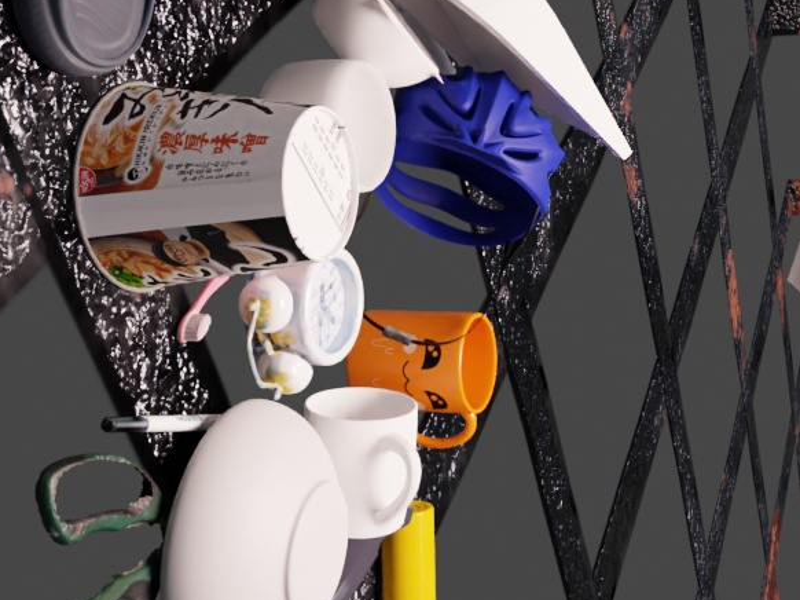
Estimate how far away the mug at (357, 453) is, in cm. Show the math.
Opposite edges: (362, 387), (362, 540)
Physical size ≈ 10.8 cm
Apparent size = 540 - 387 = 153 px
Focal length ≈ 1260 px
Depth = focal length × physical size / apparent size = 1260 × 10.8 / 153 = 88.9 cm
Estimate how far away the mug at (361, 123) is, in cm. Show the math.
Opposite edges: (275, 70), (386, 176)
Physical size ≈ 10.8 cm
Apparent size = √((386 - 275)² + (176 - 70)²) = 153 px
Depth = focal length × physical size / apparent size = 1260 × 10.8 / 153 = 88.9 cm
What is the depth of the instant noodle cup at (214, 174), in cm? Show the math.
Opposite edges: (72, 183), (356, 183)
Physical size ≈ 16.2 cm
Apparent size = 356 - 72 = 284 px
Depth = focal length × physical size / apparent size = 1260 × 16.2 / 284 = 71.9 cm
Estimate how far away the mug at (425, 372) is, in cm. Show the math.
Opposite edges: (346, 377), (497, 377)
Physical size ≈ 11.9 cm
Apparent size = 497 - 346 = 151 px
Depth = focal length × physical size / apparent size = 1260 × 11.9 / 151 = 99.3 cm
